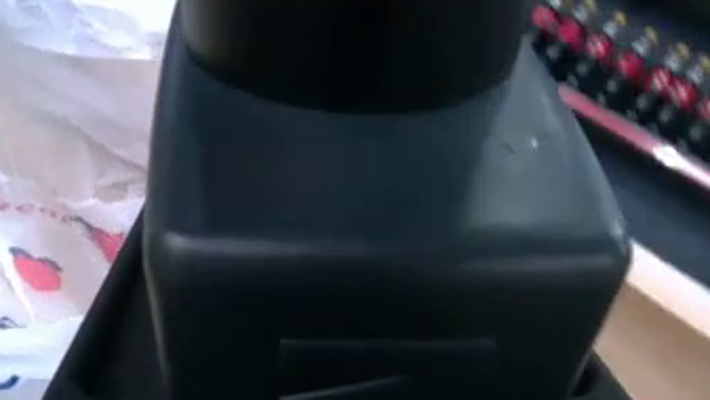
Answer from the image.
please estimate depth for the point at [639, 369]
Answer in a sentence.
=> The z-distance from the camera to the point at [639, 369] is 18.3 inches.
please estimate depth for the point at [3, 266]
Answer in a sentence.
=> The z-distance from the camera to the point at [3, 266] is 12.8 inches.
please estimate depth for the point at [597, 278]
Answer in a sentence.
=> The z-distance from the camera to the point at [597, 278] is 2.2 inches.
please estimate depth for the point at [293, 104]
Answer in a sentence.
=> The z-distance from the camera to the point at [293, 104] is 2.4 inches.
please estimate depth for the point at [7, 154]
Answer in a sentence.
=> The z-distance from the camera to the point at [7, 154] is 16.8 inches.
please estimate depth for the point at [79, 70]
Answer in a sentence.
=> The z-distance from the camera to the point at [79, 70] is 18.1 inches.
